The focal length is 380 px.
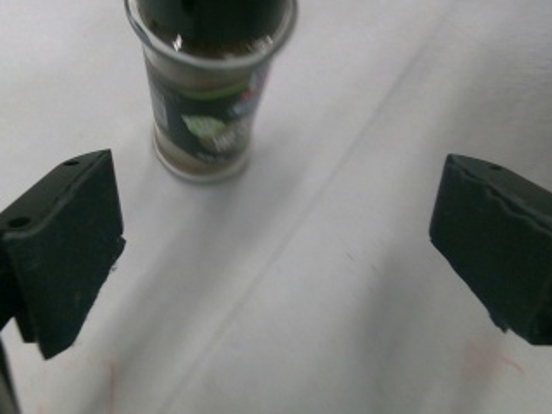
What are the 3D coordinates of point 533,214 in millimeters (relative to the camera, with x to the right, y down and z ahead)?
(46, 1, 70)

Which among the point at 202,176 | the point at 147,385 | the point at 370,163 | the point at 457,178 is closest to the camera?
the point at 457,178

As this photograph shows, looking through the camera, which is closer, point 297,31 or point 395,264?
point 395,264

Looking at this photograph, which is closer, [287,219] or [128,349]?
[128,349]

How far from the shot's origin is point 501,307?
0.258ft

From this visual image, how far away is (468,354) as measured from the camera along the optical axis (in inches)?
6.12

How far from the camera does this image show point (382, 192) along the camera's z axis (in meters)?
0.172

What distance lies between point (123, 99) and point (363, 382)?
0.152m

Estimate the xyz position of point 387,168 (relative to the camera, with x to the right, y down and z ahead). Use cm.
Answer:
(5.1, -1.8, 17.7)

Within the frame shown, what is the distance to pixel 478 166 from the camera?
0.087 metres

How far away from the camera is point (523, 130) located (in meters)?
0.202

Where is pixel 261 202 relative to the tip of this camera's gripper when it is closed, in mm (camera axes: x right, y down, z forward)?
(-5, 3, 50)

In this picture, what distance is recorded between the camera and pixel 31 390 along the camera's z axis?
119 mm

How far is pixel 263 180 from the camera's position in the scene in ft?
0.530

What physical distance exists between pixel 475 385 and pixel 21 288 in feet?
0.533

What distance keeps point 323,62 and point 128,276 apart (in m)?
0.137

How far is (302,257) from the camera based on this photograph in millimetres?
154

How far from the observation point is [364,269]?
0.158 meters

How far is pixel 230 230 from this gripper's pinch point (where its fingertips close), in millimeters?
49

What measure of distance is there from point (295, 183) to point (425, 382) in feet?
0.308

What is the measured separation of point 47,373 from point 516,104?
0.250 metres

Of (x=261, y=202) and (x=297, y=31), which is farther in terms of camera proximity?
(x=297, y=31)

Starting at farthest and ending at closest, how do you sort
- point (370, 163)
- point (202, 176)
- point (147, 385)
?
point (370, 163) > point (202, 176) > point (147, 385)

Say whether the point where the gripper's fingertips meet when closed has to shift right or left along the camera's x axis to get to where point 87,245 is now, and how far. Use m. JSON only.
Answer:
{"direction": "left", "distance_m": 0.037}

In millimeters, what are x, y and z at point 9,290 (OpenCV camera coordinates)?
(-45, 14, 60)

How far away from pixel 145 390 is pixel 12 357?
46 millimetres

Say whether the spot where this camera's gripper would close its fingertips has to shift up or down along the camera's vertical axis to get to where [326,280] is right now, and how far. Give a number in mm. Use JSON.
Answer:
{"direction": "down", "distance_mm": 34}
